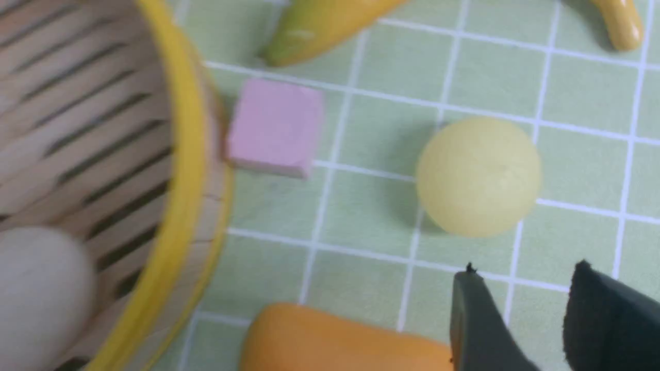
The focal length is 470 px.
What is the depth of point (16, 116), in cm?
21.8
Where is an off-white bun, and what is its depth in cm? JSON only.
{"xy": [47, 267], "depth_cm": 17.9}
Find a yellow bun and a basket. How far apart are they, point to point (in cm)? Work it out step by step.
Yellow bun: at (480, 161), depth ≈ 21.3 cm
Basket: at (115, 173), depth ≈ 21.5 cm
Offset in the image plane ≈ 16.7 cm
Depth offset = 21.5 - 21.3 = 0.2 cm
Straight-line distance = sqrt(offset in the image plane^2 + depth offset^2) = sqrt(16.7^2 + 0.2^2) = 16.7 cm
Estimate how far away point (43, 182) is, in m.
0.216
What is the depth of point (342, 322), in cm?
18.5
